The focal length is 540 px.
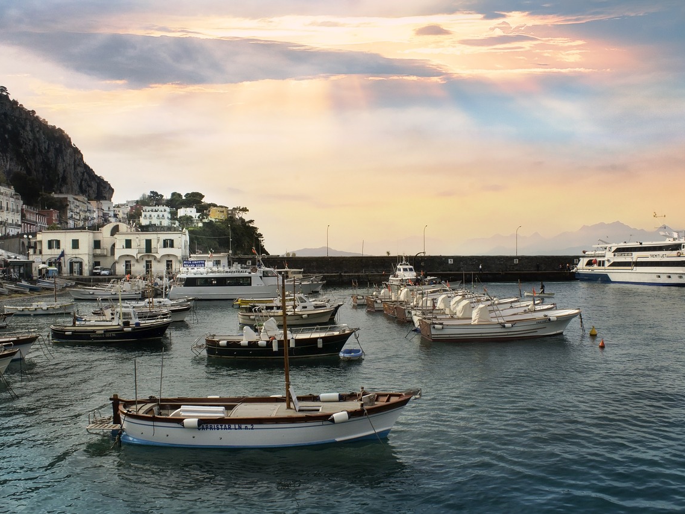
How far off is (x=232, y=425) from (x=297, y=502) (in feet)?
11.8

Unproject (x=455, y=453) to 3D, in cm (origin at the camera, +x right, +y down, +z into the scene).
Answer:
(346, 601, 1663)

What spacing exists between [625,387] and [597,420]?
558 cm

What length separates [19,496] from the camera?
14.4 metres

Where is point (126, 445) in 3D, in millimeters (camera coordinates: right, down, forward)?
(-6938, 6052, 17517)

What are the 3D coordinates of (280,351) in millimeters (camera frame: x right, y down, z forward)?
(-3439, 5251, 30148)

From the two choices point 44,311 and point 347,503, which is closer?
point 347,503

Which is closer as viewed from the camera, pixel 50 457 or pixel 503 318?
pixel 50 457

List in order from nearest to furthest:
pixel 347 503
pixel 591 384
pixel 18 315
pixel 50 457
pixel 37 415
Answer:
1. pixel 347 503
2. pixel 50 457
3. pixel 37 415
4. pixel 591 384
5. pixel 18 315

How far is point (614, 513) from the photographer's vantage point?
13230mm

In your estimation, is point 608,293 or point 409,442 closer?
point 409,442

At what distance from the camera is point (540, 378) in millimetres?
25660

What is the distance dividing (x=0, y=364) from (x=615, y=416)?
2594cm

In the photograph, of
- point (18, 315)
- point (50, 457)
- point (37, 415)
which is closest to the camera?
point (50, 457)

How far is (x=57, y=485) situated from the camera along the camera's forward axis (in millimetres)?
14972

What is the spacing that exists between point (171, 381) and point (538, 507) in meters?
18.4

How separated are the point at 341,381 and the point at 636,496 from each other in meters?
14.0

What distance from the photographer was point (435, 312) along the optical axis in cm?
4142

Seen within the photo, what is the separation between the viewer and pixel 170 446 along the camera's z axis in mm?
17091

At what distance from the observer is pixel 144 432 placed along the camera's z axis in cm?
1708

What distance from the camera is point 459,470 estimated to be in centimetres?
1554

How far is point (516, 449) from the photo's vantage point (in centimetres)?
1683

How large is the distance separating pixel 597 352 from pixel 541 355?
3877 mm
